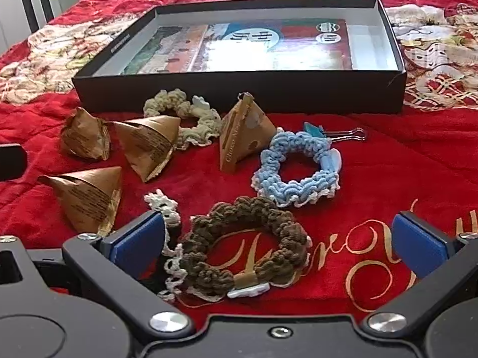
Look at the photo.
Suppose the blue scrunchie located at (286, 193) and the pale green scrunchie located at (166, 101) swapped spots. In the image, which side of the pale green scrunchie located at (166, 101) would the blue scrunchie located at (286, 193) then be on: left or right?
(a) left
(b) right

a

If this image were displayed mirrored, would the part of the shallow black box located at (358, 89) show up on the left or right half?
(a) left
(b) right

a

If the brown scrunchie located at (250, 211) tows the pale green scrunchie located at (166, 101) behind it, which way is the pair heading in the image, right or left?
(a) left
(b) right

b

